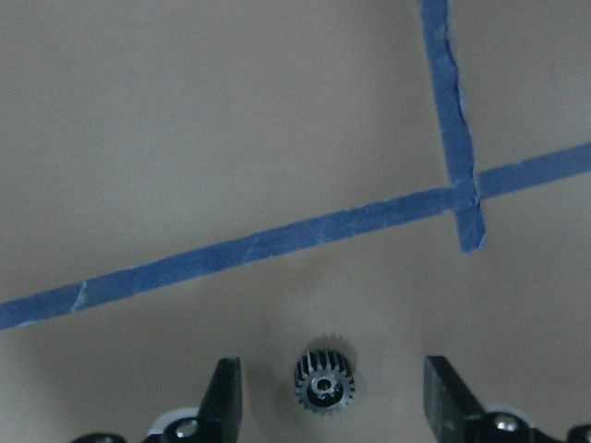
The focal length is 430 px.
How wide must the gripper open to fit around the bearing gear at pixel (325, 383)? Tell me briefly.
Looks like 2.1 cm.
